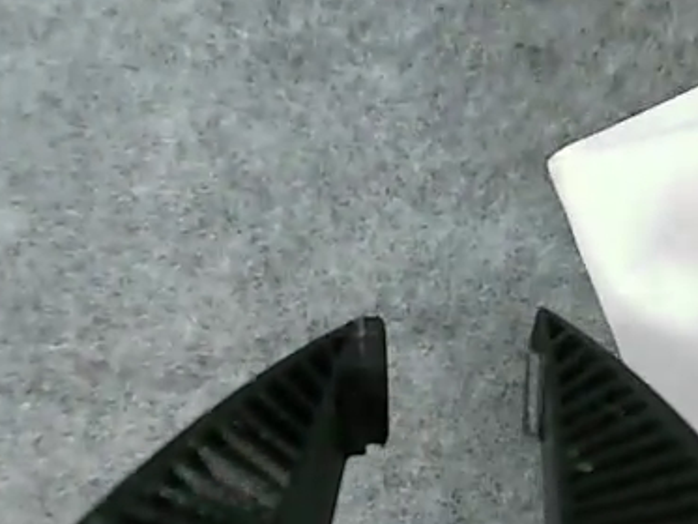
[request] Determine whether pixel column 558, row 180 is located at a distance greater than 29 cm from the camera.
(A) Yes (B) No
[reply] B
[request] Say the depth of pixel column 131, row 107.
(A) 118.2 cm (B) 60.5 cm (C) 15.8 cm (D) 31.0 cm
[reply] C
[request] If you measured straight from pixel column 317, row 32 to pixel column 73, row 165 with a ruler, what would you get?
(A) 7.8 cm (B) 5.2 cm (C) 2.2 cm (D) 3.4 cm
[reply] B
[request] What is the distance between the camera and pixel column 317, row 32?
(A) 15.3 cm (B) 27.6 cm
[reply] A
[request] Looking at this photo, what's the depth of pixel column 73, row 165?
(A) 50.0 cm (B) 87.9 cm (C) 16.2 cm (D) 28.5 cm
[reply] C
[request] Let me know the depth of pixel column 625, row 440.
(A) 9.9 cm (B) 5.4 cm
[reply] A
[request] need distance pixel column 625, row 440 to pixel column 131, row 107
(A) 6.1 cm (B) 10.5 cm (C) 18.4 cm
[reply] B
